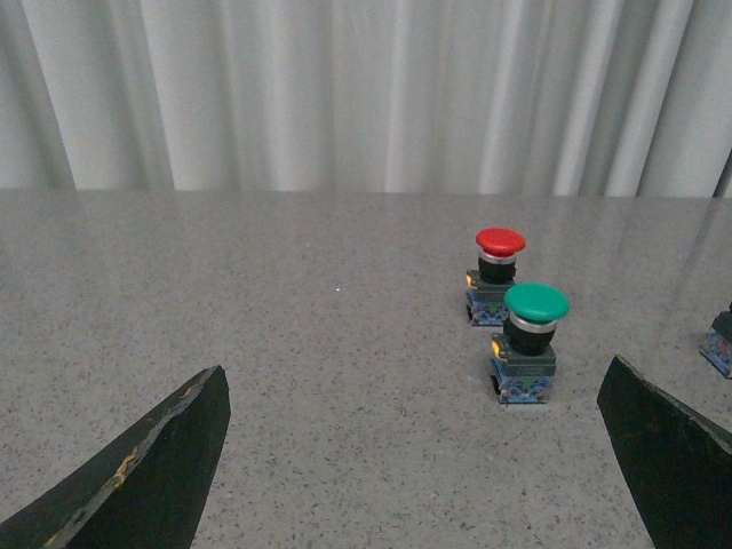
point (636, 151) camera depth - 65 cm
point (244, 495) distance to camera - 24 cm
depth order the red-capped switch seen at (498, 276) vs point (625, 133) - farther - Point (625, 133)
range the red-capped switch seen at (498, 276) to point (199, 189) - 49 cm
